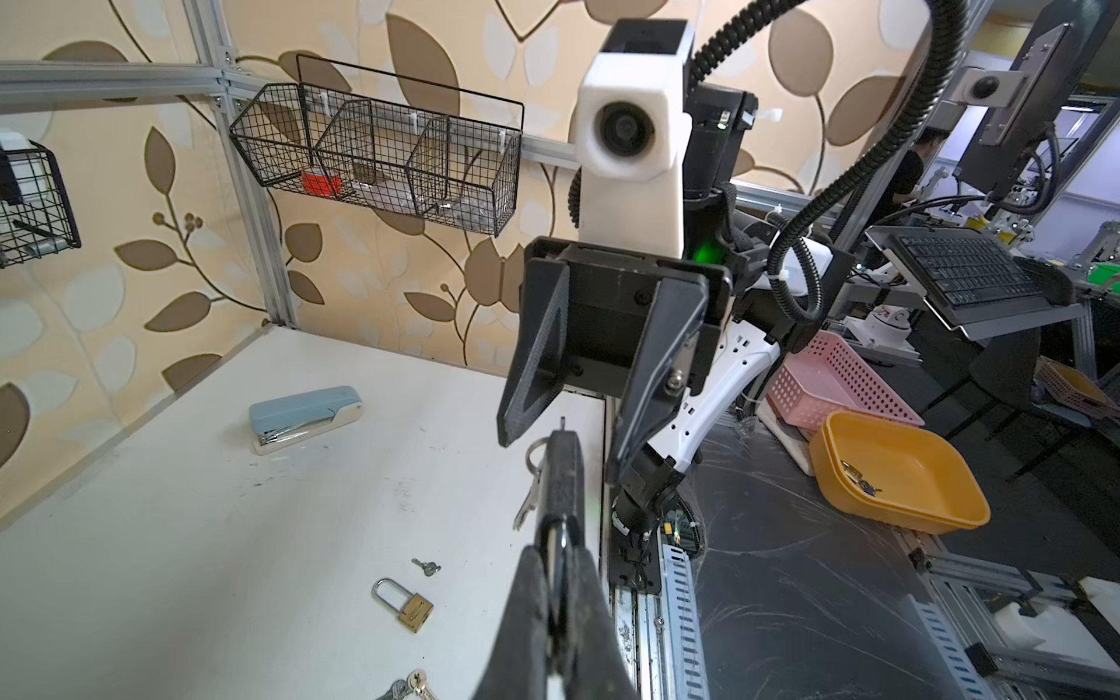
Prompt: need distance the padlock seen at x=414, y=613 to the stapler seen at x=289, y=419
Give it in cm.
Response: approx. 32.8 centimeters

Prompt: The stapler width, in cm?
Response: approx. 6.6 centimeters

